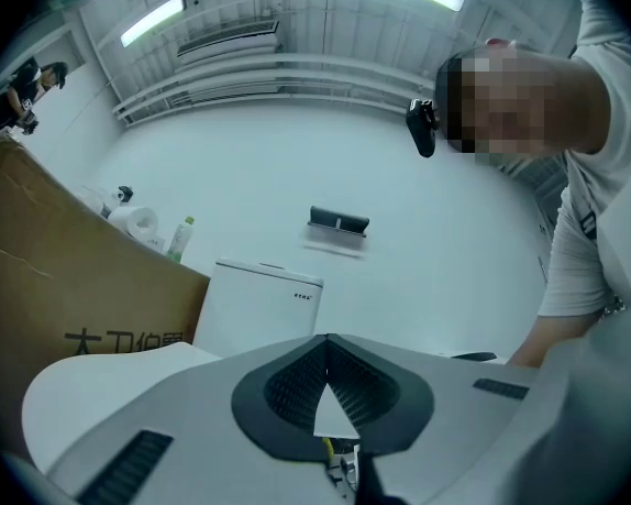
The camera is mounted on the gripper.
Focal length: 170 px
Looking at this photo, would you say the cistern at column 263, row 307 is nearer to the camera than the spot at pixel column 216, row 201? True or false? True
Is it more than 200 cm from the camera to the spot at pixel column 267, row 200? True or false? False
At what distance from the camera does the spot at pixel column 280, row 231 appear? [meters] About 0.836 m.
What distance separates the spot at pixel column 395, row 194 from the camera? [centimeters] Maybe 95.1 cm.
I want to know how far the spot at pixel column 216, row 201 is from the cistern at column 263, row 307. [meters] They're about 0.790 m apart.
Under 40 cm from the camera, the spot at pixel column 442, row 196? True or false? False
